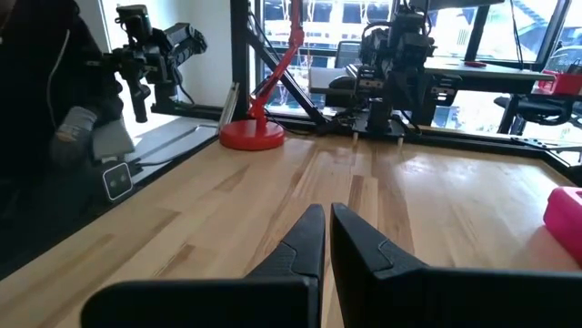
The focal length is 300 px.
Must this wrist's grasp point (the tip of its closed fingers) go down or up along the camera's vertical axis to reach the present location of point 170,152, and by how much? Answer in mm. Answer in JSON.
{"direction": "up", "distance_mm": 45}

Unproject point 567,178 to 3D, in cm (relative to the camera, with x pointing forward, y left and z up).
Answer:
(57.4, -53.1, -2.4)

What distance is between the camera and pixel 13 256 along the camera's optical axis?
0.31m

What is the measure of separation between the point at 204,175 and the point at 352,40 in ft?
9.85

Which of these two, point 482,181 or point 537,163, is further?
point 537,163

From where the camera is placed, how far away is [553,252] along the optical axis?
36.6cm

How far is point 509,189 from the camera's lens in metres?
0.52

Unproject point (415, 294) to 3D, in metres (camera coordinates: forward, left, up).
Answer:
(0.042, -0.017, -0.018)

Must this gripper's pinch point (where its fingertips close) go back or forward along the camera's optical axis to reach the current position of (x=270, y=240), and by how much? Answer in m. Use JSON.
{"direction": "forward", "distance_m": 0.255}

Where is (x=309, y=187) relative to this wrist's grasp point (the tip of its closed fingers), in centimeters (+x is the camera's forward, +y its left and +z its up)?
(38.5, -1.1, -1.7)

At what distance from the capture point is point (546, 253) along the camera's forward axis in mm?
364

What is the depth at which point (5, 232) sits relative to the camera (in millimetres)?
340

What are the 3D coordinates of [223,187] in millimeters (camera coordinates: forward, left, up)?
(481, 119, -35)

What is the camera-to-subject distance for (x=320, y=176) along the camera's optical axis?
1.758ft

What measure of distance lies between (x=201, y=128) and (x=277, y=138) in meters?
0.22

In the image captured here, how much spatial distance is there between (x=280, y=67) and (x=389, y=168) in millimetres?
327

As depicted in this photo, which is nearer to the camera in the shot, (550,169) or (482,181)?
(482,181)

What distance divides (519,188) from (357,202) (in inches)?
12.33

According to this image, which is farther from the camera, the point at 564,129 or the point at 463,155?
the point at 564,129

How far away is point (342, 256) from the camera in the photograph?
0.08 metres

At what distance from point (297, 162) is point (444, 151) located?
0.35 m

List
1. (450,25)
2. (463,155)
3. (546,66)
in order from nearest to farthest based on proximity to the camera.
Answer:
(463,155) → (450,25) → (546,66)

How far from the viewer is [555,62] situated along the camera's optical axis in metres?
3.14

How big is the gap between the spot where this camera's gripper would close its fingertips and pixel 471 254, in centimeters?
33.2

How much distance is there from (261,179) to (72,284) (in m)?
0.29

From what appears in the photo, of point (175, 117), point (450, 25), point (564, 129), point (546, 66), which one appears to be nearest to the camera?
point (175, 117)

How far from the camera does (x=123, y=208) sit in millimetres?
413
